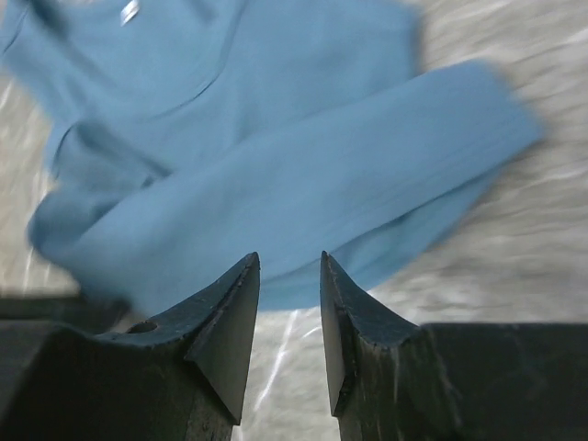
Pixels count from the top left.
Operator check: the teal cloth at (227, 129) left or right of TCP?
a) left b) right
a
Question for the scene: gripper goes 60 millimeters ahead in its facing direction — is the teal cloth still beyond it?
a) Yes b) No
a
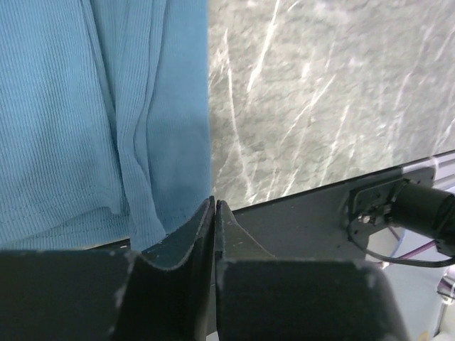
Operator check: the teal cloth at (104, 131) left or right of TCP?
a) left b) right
a
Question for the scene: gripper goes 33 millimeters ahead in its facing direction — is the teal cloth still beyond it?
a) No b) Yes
b
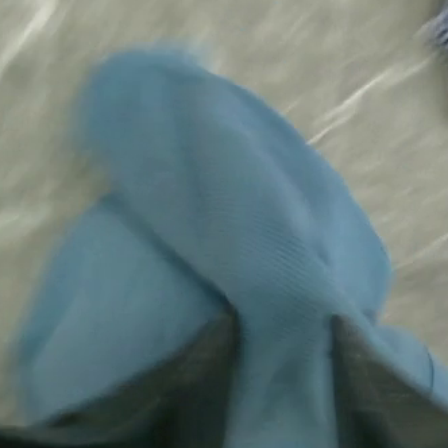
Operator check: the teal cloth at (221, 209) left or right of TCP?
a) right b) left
b
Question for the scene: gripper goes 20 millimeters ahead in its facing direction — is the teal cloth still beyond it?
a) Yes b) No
a
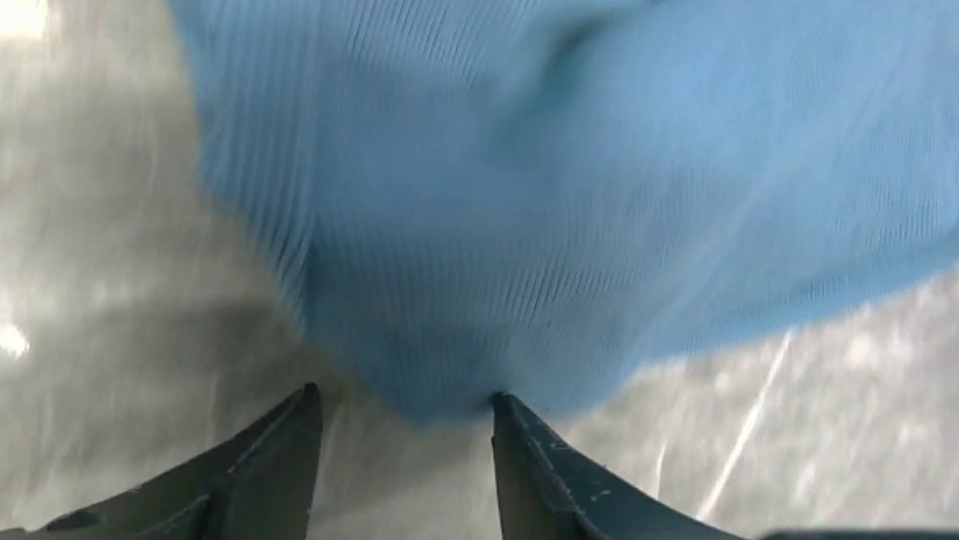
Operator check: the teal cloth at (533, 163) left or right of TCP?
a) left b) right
b
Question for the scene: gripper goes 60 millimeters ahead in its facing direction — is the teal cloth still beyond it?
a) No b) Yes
a
